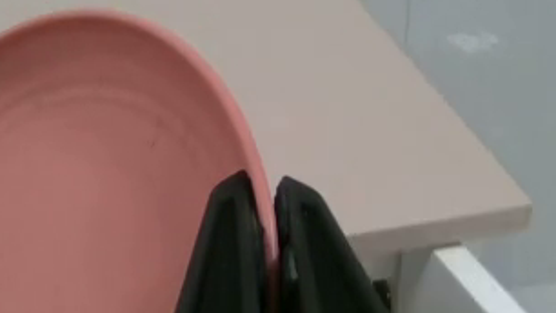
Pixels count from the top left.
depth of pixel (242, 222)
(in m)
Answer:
0.100m from the camera.
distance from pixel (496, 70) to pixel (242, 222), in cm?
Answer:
That's roughly 88.3cm.
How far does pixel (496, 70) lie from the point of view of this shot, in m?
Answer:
About 0.911m.
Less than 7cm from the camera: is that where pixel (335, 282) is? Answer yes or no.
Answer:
no
